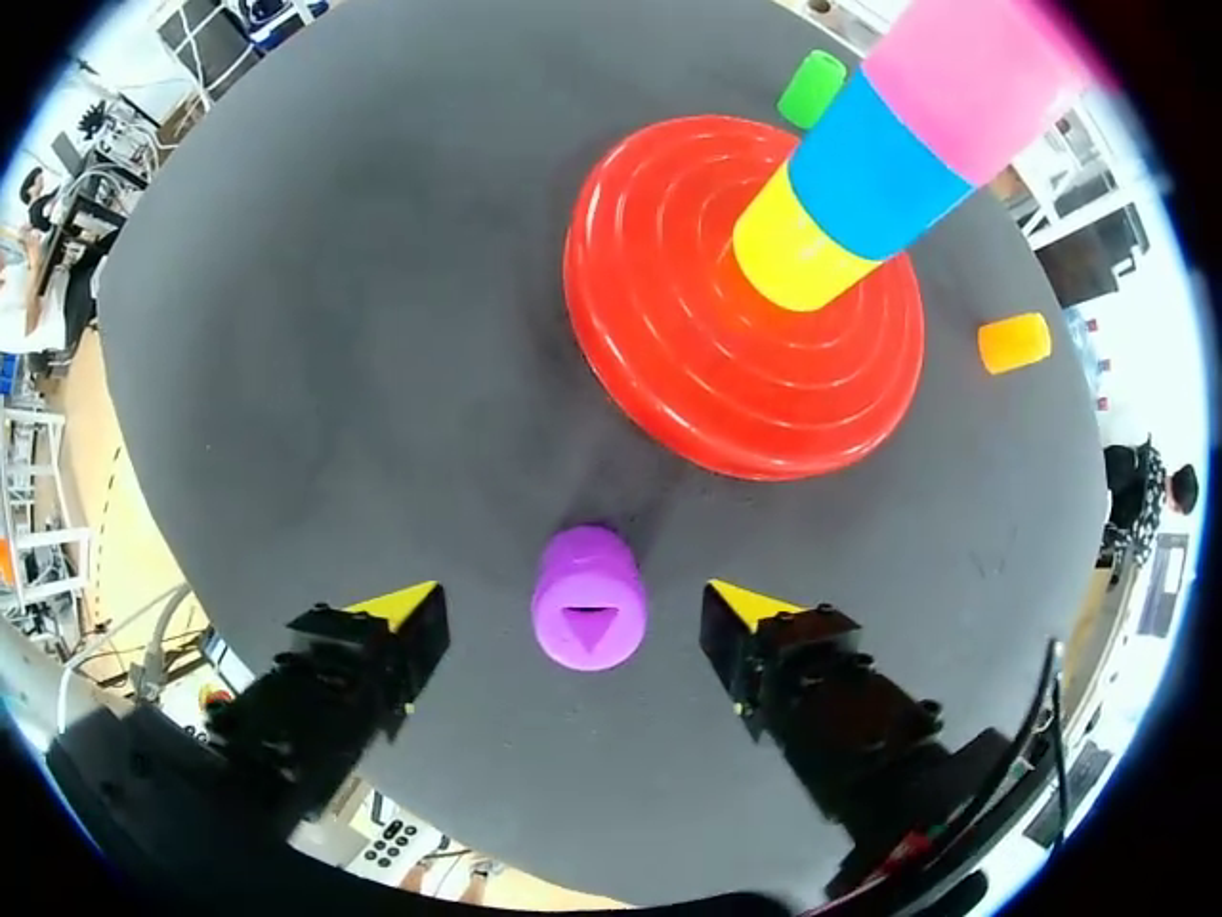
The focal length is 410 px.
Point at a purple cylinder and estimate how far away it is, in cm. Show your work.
Location: (587, 606)
Edges: (533, 597), (644, 597)
Span in the image = 644 - 533 = 111 px
Real span: about 2.8 cm
Distance = focal length * real span / span in the image = 410 * 2.8 / 111 = 10.3 cm
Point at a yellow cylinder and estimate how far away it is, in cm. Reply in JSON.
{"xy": [791, 262], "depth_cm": 10.5}
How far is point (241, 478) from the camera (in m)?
0.15
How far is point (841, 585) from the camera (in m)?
0.15
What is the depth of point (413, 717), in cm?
14.7
